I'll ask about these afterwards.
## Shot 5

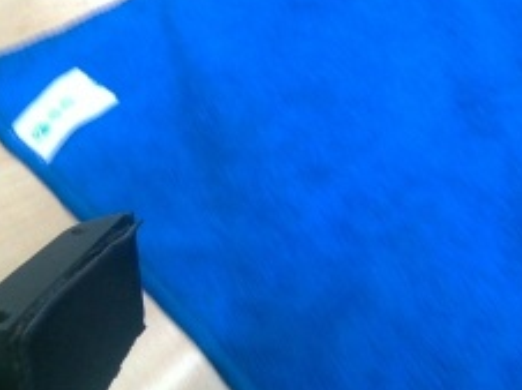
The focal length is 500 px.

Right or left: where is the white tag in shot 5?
left

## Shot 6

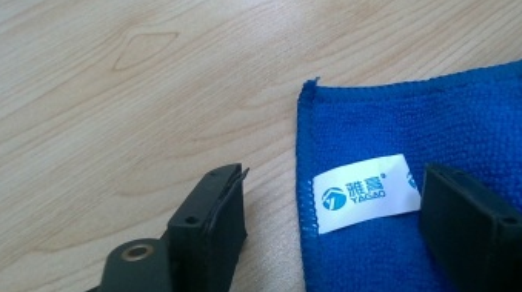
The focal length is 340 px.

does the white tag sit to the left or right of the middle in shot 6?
right

